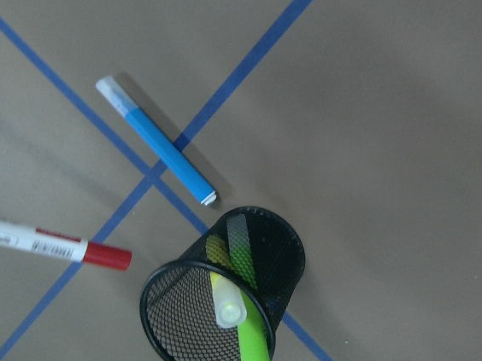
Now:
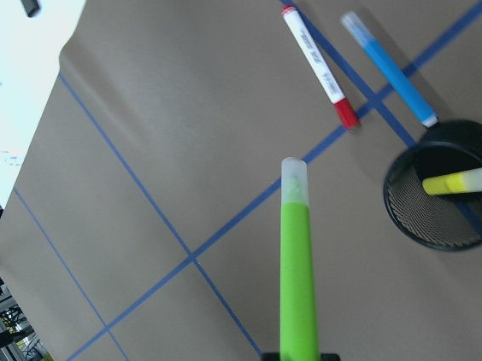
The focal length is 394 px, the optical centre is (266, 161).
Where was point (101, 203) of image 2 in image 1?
out of view
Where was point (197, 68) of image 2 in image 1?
out of view
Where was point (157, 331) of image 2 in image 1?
out of view
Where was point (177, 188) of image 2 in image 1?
out of view
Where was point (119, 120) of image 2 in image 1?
out of view
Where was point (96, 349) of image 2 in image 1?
out of view
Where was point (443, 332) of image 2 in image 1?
out of view
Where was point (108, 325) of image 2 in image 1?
out of view
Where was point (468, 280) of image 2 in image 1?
hidden
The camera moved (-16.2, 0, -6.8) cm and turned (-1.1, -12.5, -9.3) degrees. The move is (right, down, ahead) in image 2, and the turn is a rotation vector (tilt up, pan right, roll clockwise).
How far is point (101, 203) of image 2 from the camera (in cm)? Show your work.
Match in image 1: out of view, so can't triangulate
Depth ≈ 77.4 cm
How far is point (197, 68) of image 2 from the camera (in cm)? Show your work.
Match in image 1: out of view, so can't triangulate
Depth ≈ 55.4 cm
